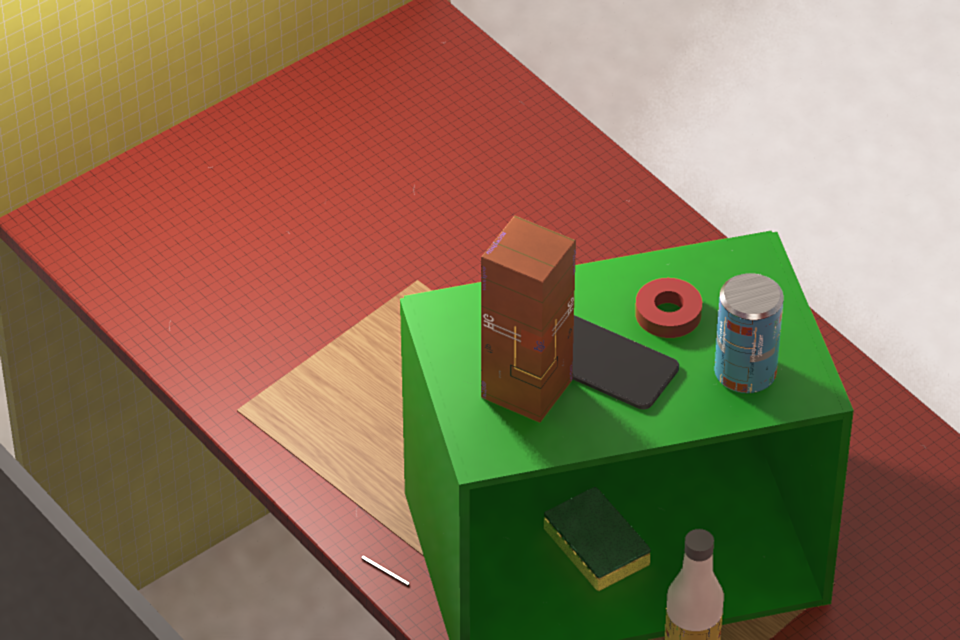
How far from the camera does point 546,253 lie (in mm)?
3562

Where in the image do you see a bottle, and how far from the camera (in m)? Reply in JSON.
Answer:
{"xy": [695, 594], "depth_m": 3.738}

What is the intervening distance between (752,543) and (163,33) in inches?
39.22

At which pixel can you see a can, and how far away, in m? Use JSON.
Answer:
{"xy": [748, 333], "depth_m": 3.646}

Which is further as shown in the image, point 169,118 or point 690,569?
point 169,118

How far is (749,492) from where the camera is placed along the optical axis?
4.037 m

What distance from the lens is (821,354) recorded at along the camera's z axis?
375.6 cm

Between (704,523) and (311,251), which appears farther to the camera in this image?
(311,251)

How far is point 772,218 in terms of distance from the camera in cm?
554.1

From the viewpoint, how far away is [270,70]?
452.9 centimetres

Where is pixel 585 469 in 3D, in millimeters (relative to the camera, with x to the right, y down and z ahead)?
(122, 172, 4060)

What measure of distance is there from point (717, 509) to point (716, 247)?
33.4 cm

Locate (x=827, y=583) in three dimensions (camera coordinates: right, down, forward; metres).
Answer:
(0.386, 0.293, 3.910)

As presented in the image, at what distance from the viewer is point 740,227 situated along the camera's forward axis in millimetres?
5528

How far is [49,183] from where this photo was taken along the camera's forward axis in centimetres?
438.1

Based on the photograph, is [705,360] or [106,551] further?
[106,551]

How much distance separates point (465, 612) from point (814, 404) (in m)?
0.439

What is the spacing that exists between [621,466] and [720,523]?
139 mm

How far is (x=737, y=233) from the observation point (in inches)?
217.27
